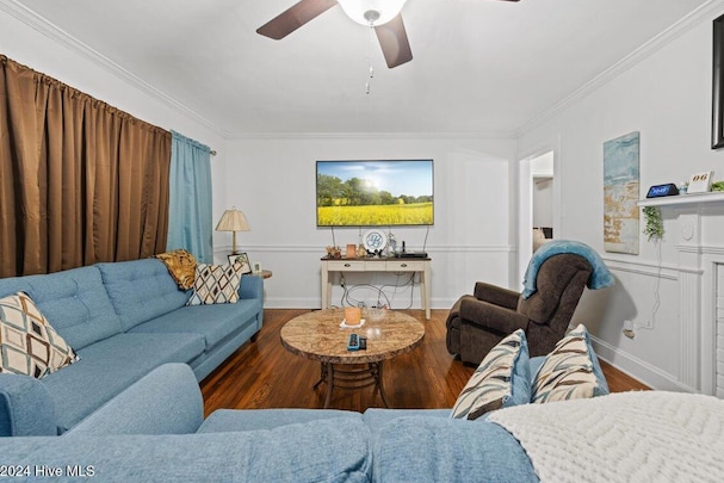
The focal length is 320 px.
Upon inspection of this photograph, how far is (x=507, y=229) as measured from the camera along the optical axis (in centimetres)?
443

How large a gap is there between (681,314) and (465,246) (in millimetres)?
2521

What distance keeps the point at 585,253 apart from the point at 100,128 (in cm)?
365

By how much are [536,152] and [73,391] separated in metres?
4.44

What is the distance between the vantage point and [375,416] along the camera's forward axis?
48.5 inches

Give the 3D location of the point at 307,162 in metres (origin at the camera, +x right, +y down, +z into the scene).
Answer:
(-0.75, -1.08, 4.46)

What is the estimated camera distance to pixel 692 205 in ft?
6.47

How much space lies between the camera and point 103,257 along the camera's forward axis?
8.31 feet

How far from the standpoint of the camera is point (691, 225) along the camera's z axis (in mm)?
1980

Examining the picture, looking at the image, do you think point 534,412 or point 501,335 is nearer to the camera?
point 534,412

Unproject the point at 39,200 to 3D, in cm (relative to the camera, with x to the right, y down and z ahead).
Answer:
(-203, -26, 208)

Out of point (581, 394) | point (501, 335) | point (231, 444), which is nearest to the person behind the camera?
point (231, 444)

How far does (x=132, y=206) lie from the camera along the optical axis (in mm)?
2839

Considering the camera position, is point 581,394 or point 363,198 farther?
point 363,198

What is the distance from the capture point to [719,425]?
1.55 ft

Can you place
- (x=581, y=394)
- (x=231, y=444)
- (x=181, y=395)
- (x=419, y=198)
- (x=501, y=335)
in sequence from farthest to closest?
(x=419, y=198) → (x=501, y=335) → (x=181, y=395) → (x=581, y=394) → (x=231, y=444)

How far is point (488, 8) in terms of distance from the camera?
1.84 meters

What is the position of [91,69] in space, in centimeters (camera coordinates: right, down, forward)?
(-203, -129, 246)

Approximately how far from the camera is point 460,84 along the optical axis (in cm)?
287

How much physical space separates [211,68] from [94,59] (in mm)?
804

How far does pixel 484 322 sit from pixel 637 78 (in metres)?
2.15

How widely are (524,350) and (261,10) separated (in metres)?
2.20

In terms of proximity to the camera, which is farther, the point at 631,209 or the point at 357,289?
the point at 357,289
